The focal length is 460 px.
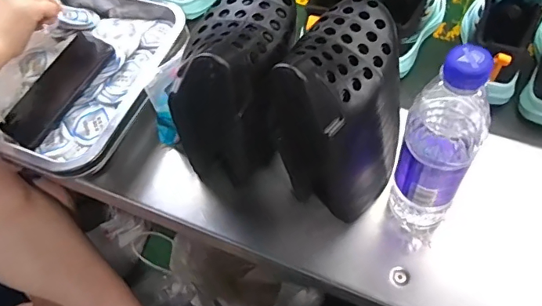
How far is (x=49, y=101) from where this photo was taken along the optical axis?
0.59 metres

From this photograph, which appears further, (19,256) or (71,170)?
(19,256)

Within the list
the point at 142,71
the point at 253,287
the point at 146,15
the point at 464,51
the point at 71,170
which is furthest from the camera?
the point at 253,287

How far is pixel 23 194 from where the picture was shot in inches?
23.59

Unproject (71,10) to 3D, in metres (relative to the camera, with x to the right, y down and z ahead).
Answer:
(-0.270, -0.194, 0.627)

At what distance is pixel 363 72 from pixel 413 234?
193 millimetres

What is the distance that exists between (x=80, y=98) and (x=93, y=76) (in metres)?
0.03

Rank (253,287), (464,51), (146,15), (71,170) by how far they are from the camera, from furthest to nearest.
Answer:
(253,287) > (146,15) > (71,170) > (464,51)

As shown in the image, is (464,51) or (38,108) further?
(38,108)

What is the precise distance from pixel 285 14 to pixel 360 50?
7.5cm

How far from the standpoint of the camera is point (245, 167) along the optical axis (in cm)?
46.3

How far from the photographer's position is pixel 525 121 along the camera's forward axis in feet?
1.82

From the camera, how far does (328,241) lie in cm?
48.9

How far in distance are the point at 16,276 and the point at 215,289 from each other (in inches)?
17.99

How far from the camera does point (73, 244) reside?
647mm

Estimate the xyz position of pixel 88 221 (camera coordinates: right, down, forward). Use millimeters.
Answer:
(-363, 136, 929)

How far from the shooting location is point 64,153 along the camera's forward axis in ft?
1.73

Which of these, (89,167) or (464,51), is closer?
(464,51)

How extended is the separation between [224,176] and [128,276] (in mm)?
628

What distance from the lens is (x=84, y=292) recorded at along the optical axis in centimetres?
65.8

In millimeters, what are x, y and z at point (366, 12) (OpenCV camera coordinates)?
(89, -130, 414)

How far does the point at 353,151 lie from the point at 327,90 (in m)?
0.07

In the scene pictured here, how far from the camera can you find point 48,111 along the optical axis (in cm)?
59.0
